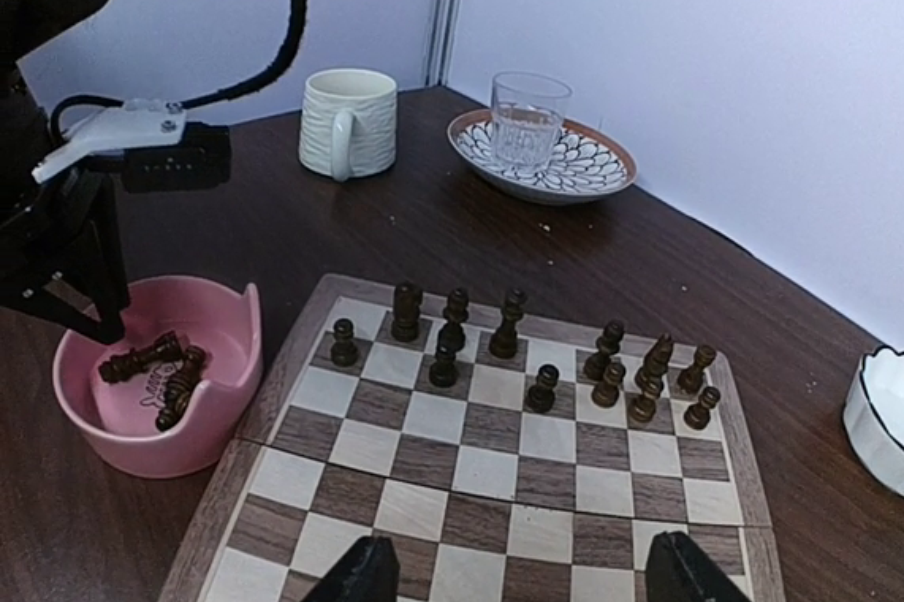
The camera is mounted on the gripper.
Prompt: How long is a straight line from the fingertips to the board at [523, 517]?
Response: 6.2 inches

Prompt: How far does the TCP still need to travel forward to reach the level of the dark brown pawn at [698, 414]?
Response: 7.1 inches

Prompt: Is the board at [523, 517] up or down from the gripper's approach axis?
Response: Down

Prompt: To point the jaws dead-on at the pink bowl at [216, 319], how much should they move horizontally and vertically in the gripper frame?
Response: 7.5 inches left; 2.3 inches down

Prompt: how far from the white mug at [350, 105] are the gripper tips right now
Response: 17.7 inches

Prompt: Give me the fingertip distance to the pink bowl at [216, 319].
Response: 11.3 inches

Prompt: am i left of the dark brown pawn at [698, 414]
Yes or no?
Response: Yes

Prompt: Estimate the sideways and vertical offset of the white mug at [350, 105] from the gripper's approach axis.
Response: 6.0 inches left; 1.8 inches up

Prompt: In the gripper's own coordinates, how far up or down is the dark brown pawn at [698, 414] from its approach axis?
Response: 4.2 inches down

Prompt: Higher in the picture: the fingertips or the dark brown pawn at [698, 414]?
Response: The dark brown pawn at [698, 414]

